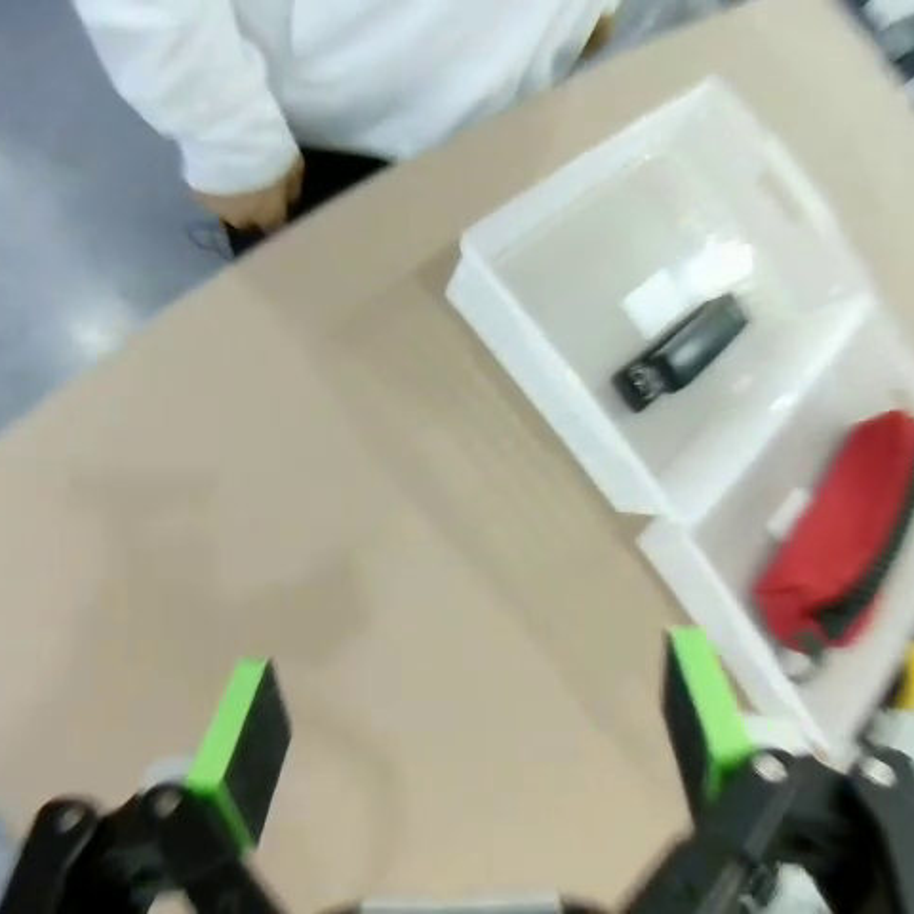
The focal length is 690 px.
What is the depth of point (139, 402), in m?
0.391
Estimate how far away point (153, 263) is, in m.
1.329
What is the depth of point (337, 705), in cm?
39.4
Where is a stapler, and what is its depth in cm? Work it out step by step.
Location: (680, 351)
Opposite edges: (665, 331), (699, 373)
Apparent span = √((699 - 665)² + (373 - 331)²) = 54 px
Real span ≈ 3.7 cm
Depth = focal length × real span / apparent span = 690 × 3.7 / 54 = 47.3 cm
